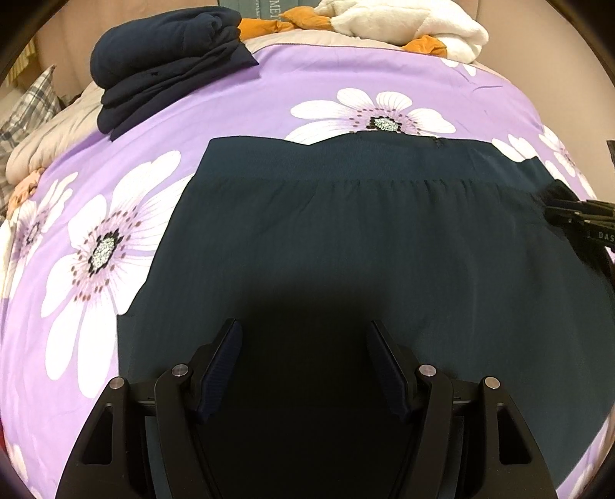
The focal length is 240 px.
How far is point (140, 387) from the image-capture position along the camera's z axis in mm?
64

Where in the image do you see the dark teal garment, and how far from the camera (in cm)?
[345, 238], 13.4 cm

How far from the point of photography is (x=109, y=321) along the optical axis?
12.8 cm

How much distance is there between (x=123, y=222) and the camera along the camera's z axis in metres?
0.174

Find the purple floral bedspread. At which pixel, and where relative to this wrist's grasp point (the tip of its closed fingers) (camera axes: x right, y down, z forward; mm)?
(269, 88), offset (-58, -305, 162)

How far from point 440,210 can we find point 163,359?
0.630 feet

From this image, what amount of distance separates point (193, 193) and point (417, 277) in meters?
0.154

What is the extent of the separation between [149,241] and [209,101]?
26.4 centimetres

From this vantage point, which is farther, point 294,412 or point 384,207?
point 384,207

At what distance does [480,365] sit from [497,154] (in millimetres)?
227

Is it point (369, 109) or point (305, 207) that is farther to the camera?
point (369, 109)

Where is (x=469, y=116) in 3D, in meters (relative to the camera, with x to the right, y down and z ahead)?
(0.277, -0.248, 0.273)

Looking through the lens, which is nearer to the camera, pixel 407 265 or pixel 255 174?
pixel 407 265

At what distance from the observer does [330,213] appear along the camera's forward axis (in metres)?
0.141

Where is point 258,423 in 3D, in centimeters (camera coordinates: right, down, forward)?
(-2.3, 7.8, 9.4)

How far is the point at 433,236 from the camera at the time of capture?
0.130 m

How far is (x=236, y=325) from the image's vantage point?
0.354 ft

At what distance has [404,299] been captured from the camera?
0.116m

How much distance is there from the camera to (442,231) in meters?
0.131

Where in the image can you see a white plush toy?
(404, 23)
